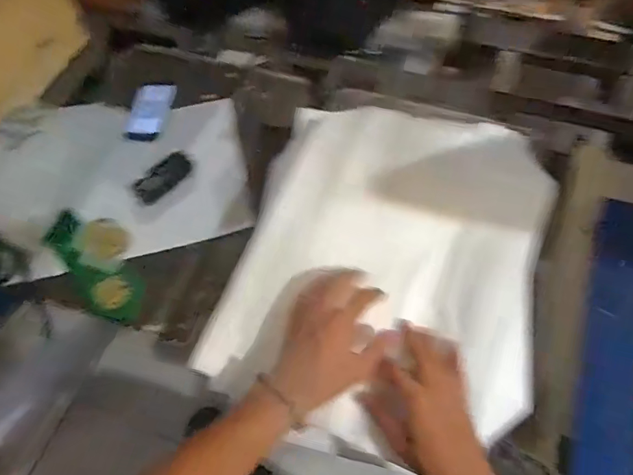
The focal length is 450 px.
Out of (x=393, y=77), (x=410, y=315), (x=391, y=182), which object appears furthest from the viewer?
(x=393, y=77)

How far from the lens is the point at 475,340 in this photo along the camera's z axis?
1.703ft

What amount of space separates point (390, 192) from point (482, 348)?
0.227m

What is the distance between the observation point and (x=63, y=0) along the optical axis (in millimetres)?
884

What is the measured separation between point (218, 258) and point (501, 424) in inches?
18.63

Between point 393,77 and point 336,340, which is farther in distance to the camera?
point 393,77

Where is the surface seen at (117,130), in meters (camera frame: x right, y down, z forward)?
(-0.350, -0.188, 0.801)

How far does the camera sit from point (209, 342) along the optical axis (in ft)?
1.707

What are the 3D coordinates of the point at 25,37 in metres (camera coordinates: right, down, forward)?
(-0.557, -0.382, 0.875)

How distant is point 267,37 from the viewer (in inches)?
34.44

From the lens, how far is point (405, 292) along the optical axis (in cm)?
55.8

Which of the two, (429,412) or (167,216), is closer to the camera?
(429,412)

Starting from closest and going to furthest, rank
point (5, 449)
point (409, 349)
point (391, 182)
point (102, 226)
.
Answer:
point (409, 349), point (391, 182), point (102, 226), point (5, 449)

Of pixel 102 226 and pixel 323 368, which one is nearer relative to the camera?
pixel 323 368

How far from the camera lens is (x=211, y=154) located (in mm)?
797

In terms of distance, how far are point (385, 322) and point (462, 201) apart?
7.35 inches

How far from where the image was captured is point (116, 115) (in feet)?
2.649

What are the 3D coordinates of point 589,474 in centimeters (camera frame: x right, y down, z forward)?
(30.5, 26.3, 49.6)

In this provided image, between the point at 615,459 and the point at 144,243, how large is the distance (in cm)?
69.3

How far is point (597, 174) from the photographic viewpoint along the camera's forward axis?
0.710 metres

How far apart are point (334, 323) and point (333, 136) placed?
27.2cm

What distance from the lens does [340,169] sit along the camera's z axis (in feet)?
1.989

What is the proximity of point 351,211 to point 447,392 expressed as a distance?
0.256 metres
